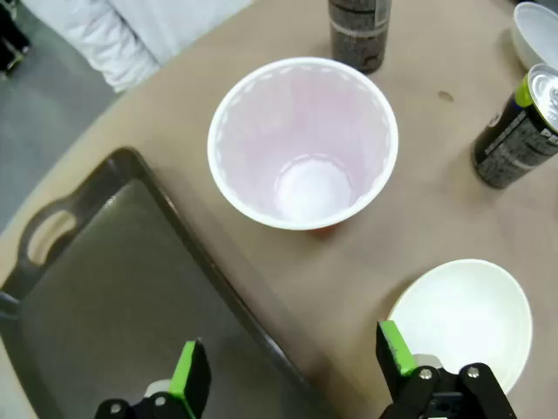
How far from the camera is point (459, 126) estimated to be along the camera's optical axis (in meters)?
0.235

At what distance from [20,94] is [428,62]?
2.164m

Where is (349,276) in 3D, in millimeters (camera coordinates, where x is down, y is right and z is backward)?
(43, 55, -218)

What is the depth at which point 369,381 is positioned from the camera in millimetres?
201

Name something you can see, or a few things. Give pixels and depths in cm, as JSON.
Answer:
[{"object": "red cup", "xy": [302, 145], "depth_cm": 23.3}]

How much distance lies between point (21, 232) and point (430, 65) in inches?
18.03

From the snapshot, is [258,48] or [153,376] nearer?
[153,376]

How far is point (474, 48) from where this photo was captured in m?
0.253

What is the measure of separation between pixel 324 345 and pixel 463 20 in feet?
1.204

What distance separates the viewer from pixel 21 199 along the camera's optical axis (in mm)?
1214

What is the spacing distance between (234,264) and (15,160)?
1753mm

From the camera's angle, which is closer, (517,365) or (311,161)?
(517,365)

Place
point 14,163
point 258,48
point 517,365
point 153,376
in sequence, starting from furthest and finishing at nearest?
1. point 14,163
2. point 258,48
3. point 153,376
4. point 517,365

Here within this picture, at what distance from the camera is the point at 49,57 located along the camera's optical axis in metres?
1.460

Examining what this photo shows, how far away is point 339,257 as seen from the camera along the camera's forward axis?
222mm

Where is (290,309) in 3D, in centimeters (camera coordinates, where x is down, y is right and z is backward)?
(6.8, 1.3, -22.3)

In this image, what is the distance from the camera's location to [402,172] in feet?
0.766

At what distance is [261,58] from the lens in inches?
11.13
